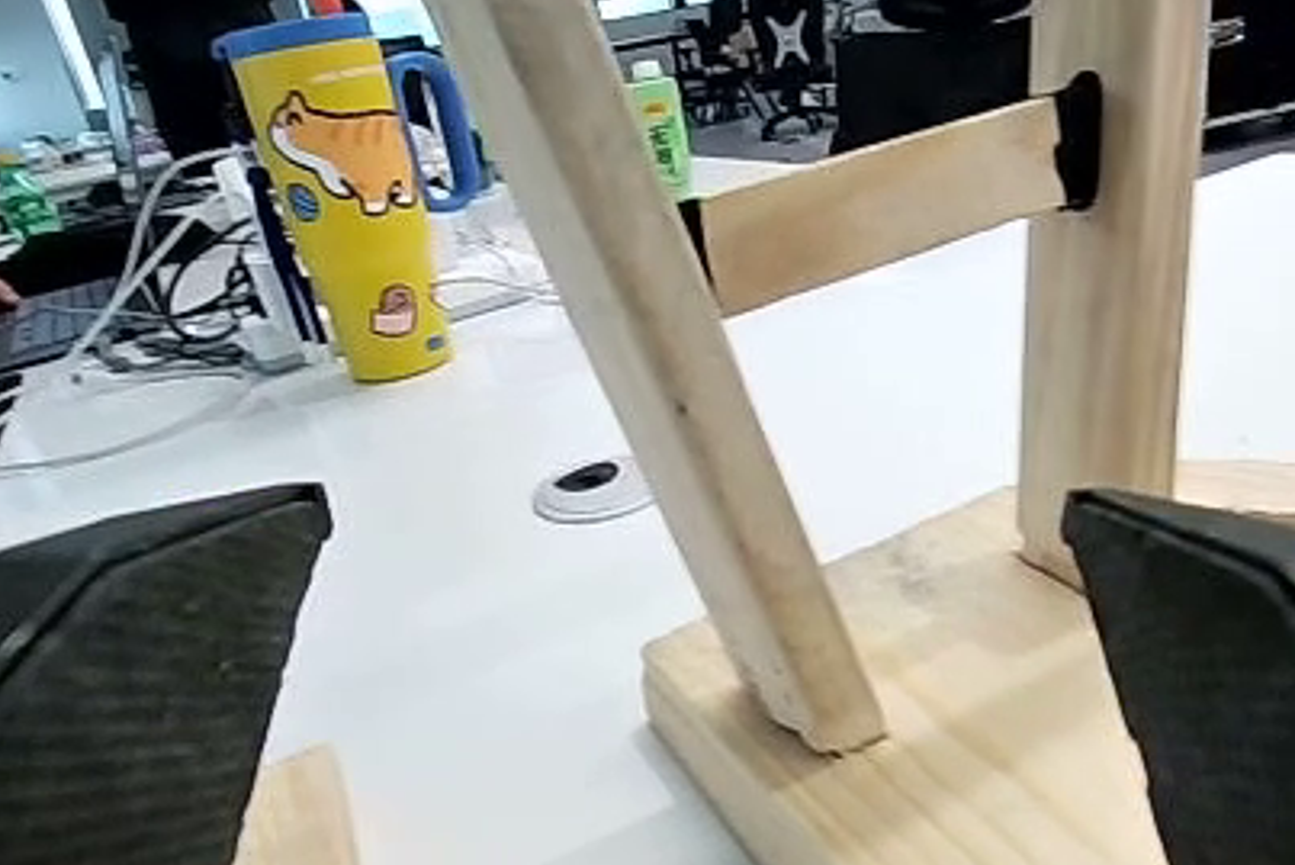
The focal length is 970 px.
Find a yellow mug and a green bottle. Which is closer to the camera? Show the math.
Yellow mug: pixel (316, 75), depth ≈ 54.6 cm
Green bottle: pixel (14, 210), depth ≈ 125.8 cm
Compare the depths: 54.6 < 125.8
Answer: yellow mug
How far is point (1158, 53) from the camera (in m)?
0.211
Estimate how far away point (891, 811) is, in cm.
19.5
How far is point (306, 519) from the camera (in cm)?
9.0
